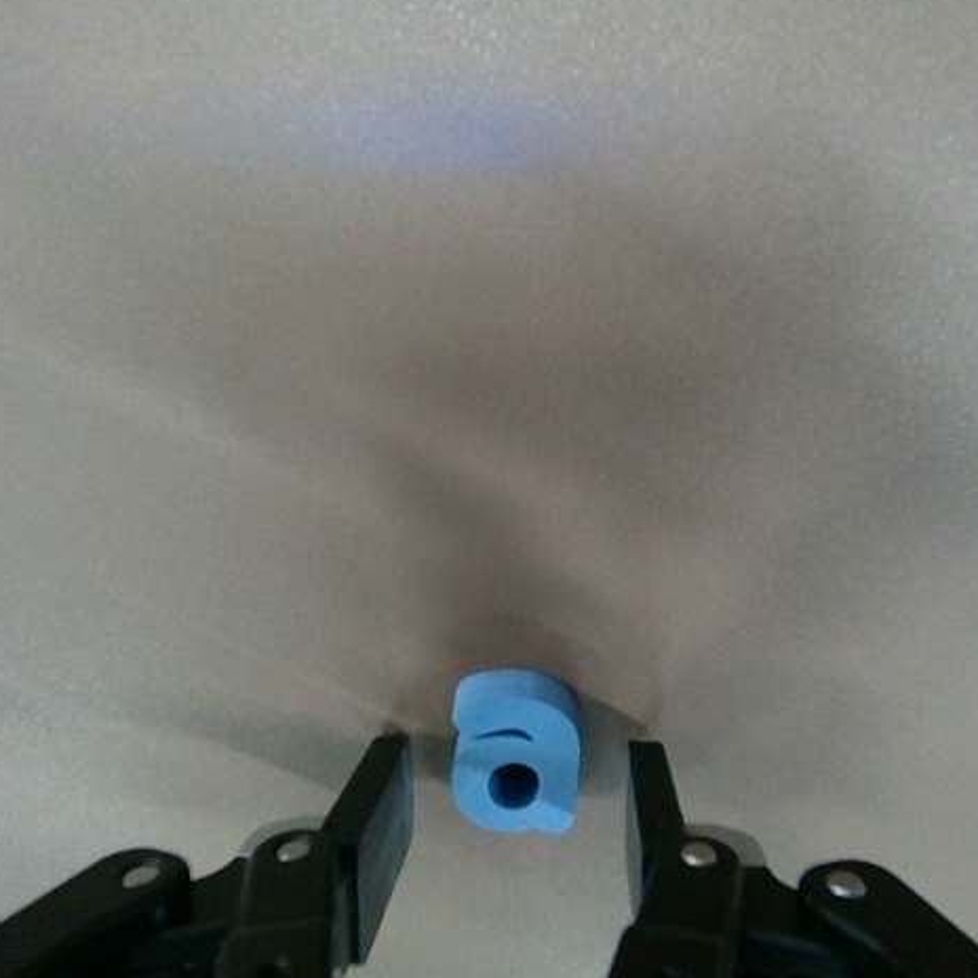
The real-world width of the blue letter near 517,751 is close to 0.9 in.
